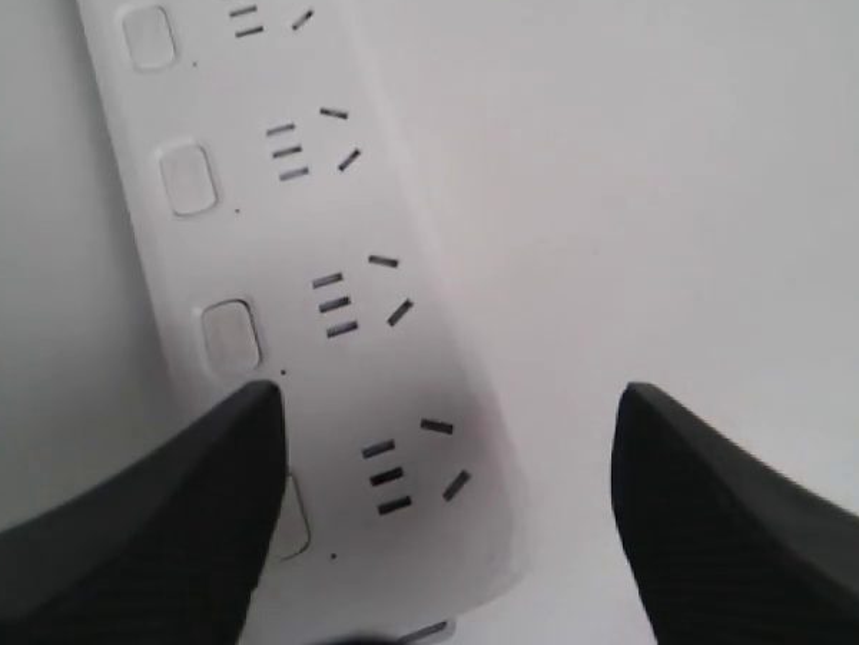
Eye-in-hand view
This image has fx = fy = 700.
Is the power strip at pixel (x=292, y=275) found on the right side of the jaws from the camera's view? No.
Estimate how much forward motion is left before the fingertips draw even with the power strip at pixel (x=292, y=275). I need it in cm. That'd be 6.0 centimetres.
